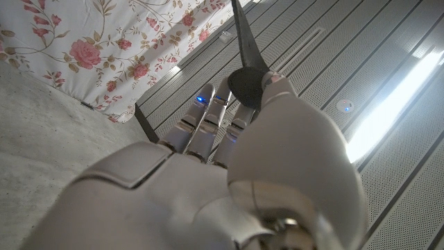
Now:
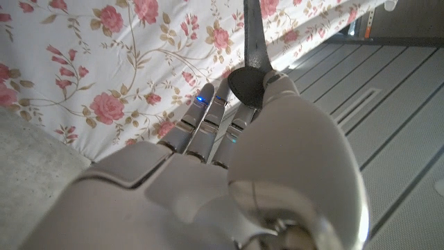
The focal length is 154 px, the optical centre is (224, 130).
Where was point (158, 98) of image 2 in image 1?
[129, 44]
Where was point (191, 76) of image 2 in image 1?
[154, 21]
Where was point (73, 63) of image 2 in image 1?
[45, 11]
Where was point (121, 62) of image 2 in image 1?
[88, 9]
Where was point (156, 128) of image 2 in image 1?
[131, 71]
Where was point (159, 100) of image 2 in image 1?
[129, 45]
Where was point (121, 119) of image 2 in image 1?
[100, 64]
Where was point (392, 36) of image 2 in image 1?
out of view
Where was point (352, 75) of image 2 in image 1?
[307, 13]
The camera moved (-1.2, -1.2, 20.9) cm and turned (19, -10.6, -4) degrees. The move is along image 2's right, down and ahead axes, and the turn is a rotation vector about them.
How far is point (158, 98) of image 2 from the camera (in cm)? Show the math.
Same point in image 1: (129, 44)
Lens distortion: small, but non-square pixels can throw off triangulation
Depth by eye ~ 49.6 cm
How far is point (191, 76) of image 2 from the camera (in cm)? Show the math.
Same point in image 1: (154, 21)
Lens distortion: small, but non-square pixels can throw off triangulation
Depth by eye ~ 51.1 cm
